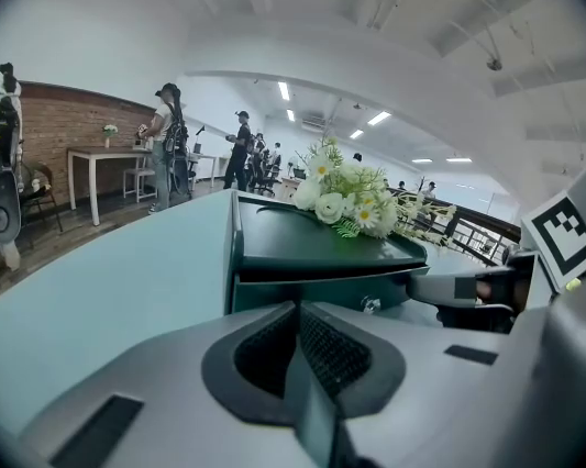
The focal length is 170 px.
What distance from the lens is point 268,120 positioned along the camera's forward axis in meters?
4.53

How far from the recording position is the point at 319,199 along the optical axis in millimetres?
189

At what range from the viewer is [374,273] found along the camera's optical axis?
14.2 cm

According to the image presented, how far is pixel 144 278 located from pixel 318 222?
0.20m

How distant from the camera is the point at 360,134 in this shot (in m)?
4.22

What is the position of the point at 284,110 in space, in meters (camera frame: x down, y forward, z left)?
(-3.850, 4.386, 0.281)

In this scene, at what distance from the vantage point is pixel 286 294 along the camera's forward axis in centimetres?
10.9

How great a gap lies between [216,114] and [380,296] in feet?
14.91

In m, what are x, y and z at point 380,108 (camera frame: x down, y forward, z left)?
(-1.772, 1.814, -1.253)

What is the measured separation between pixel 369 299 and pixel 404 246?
0.374ft

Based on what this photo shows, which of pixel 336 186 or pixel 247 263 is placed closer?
pixel 247 263

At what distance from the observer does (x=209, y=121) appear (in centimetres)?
306.1

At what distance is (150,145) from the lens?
1952 mm

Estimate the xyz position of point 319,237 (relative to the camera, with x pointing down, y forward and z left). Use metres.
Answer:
(0.004, 0.152, -0.024)

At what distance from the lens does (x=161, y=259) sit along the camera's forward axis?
0.533ft

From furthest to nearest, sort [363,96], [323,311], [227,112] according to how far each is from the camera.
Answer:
1. [227,112]
2. [363,96]
3. [323,311]

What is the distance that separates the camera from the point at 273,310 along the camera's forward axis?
92 millimetres

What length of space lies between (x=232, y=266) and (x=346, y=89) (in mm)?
2623

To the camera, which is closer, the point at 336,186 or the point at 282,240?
the point at 282,240

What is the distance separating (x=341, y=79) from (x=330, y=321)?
8.865ft

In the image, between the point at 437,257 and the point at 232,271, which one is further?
the point at 437,257

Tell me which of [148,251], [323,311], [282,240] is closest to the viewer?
[323,311]

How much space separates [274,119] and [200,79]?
2.71 metres
